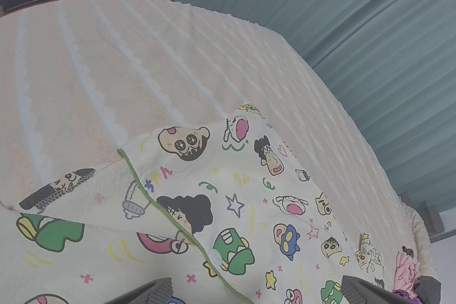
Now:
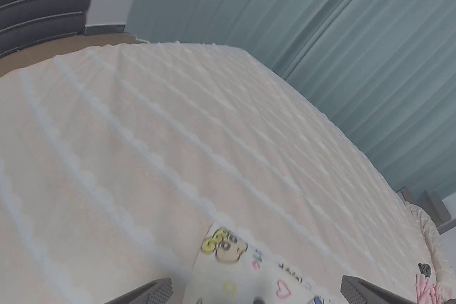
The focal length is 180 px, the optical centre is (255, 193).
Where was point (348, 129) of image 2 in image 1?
[361, 124]
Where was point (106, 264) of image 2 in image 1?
[182, 93]
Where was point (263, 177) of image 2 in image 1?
[280, 105]
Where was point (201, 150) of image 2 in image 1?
[243, 76]
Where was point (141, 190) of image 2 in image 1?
[207, 76]
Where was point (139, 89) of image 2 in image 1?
[206, 33]
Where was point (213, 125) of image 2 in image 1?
[252, 68]
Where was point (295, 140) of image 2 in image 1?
[308, 102]
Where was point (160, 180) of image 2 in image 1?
[218, 77]
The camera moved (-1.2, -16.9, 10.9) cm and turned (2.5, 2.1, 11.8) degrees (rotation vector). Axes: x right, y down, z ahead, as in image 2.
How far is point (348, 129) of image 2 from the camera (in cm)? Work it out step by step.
In image 1: (361, 124)
Lens distortion: too large to triangulate
Estimated depth ≈ 116.8 cm
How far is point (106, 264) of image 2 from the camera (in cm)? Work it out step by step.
In image 1: (182, 93)
Lens distortion: too large to triangulate
Estimated depth ≈ 11.9 cm
